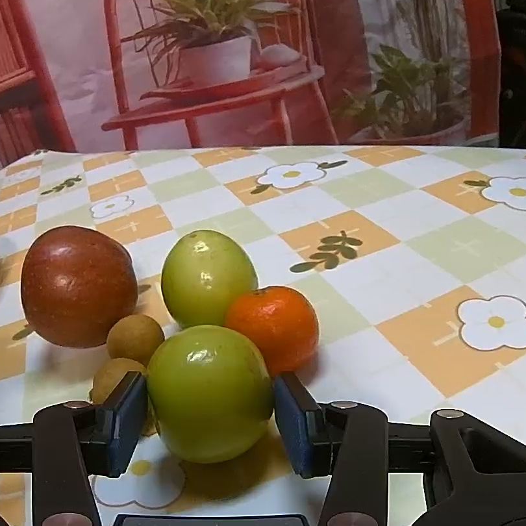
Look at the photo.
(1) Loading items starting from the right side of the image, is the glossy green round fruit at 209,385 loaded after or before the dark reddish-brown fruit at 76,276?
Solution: Before
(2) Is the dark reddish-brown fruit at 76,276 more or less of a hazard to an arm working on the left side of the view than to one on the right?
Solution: More
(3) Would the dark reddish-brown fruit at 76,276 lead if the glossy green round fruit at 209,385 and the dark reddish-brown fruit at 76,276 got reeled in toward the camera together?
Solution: No
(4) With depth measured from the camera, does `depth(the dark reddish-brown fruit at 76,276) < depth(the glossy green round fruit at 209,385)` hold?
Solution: No
